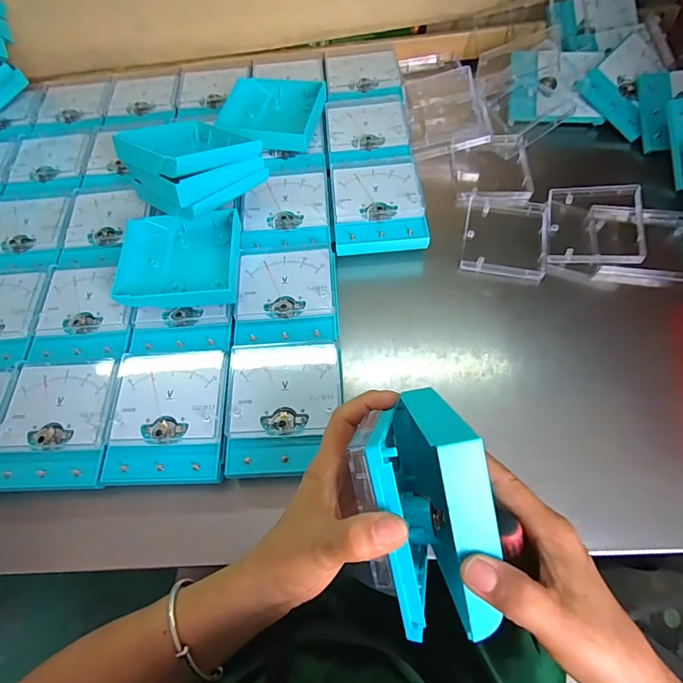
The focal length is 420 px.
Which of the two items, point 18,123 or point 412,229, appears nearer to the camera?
point 412,229

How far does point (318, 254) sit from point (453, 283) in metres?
0.146

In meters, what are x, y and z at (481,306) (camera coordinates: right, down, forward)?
(0.141, -0.035, 0.444)

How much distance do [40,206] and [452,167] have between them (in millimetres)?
501

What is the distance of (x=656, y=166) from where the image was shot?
522mm

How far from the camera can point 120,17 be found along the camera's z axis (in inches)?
22.13

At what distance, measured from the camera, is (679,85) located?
0.526 m

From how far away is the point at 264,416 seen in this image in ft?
1.165

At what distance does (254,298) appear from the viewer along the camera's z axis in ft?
1.354

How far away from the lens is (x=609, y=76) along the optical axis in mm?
539

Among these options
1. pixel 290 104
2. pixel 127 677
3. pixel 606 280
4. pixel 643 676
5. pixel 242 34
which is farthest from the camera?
pixel 242 34

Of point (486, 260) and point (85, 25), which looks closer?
point (486, 260)

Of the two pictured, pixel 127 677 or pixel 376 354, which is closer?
pixel 127 677

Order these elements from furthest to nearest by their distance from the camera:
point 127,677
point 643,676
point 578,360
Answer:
point 578,360 > point 127,677 > point 643,676

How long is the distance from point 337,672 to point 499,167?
0.587 metres

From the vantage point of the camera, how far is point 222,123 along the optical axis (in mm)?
504

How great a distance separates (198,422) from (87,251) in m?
0.252

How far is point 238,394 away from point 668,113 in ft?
1.835

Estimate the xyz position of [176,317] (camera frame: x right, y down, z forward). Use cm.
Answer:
(-16.2, -2.3, 40.2)

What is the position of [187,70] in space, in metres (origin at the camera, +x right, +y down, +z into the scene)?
(-0.221, -0.385, 0.592)

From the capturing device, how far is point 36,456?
0.345 metres

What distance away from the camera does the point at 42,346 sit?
398 millimetres

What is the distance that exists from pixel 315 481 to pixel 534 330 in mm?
280
